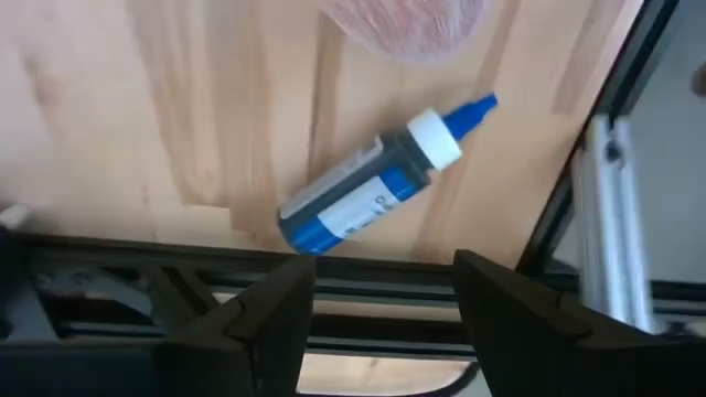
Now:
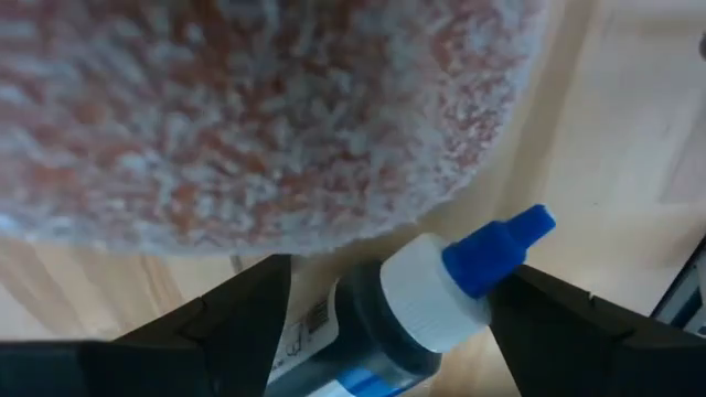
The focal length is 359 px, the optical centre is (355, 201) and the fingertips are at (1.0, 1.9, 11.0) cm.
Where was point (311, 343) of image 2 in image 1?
[365, 157]
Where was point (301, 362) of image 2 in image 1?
[361, 166]
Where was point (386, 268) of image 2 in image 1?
[411, 128]
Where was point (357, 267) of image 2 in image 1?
[386, 129]
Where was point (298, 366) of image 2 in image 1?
[359, 168]
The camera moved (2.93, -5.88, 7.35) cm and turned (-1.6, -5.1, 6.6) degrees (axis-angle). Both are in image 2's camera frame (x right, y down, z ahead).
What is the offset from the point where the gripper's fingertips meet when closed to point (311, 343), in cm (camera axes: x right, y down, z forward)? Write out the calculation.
Same point in image 1: (365, 157)
Lens distortion: small
Corrected for the turn = (365, 157) rotated by (1.6, 5.1, -6.6) degrees = (391, 144)
Parallax in y = 144 - 343 = -199 px
Pixels from centre = 144 - 201 = -57 px
Depth = (focal length * move down - pixels from centre * move ahead) / parallax = (359 * (-5.88) - (-57) * 7.35) / (-199) = (-2110.92 - (-418.95)) / (-199) = -1691.97 / (-199) = 8.5 cm
Right of the camera = (x - centre x) * depth / focal length = (311 - 355) * 8.5 / 359 = -1.0 cm
Down from the camera = (y - centre y) * depth / focal length = (343 - 201) * 8.5 / 359 = 3.4 cm
Offset = (right, down, depth) - fingertips = (-1.0, 3.4, 8.5) - (1.0, 1.9, 11.0) = (-2.0, 1.5, -2.5) cm
Between the fingers? maybe
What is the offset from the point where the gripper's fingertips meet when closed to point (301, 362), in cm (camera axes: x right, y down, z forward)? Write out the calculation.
Same point in image 1: (361, 166)
Lens distortion: small
Corrected for the turn = (361, 166) rotated by (1.6, 5.1, -6.6) degrees = (388, 153)
Parallax in y = 153 - 362 = -209 px
Pixels from centre = 153 - 201 = -48 px
Depth = (focal length * move down - pixels from centre * move ahead) / parallax = (359 * (-5.88) - (-48) * 7.35) / (-209) = (-2110.92 - (-352.8)) / (-209) = -1758.12 / (-209) = 8.4 cm
Right of the camera = (x - centre x) * depth / focal length = (301 - 355) * 8.4 / 359 = -1.3 cm
Down from the camera = (y - centre y) * depth / focal length = (362 - 201) * 8.4 / 359 = 3.8 cm
Offset = (right, down, depth) - fingertips = (-1.3, 3.8, 8.4) - (1.0, 1.9, 11.0) = (-2.3, 1.9, -2.6) cm
Between the fingers? maybe
